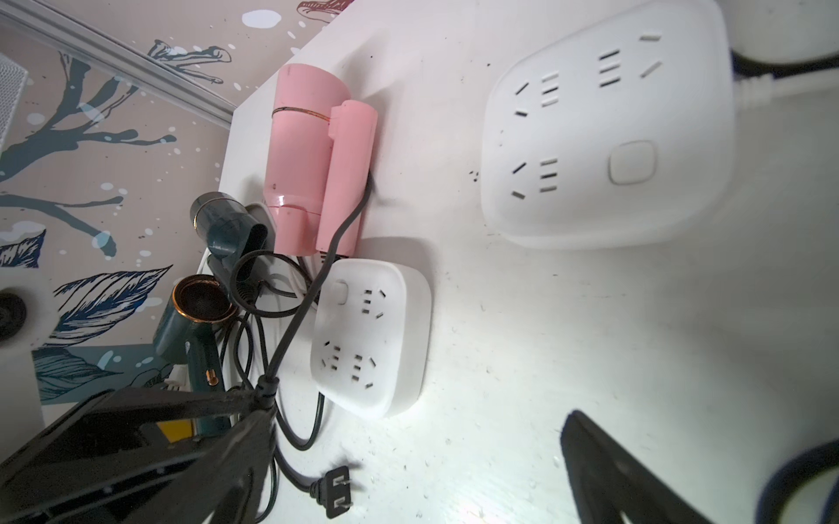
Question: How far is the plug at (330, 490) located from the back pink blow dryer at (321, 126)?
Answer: The distance is about 27.7 cm.

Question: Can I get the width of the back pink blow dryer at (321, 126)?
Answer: 9.2 cm, roughly.

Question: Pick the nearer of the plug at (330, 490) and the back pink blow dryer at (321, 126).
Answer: The plug.

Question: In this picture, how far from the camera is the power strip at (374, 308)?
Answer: The power strip at (374, 308) sits about 20.2 cm away.

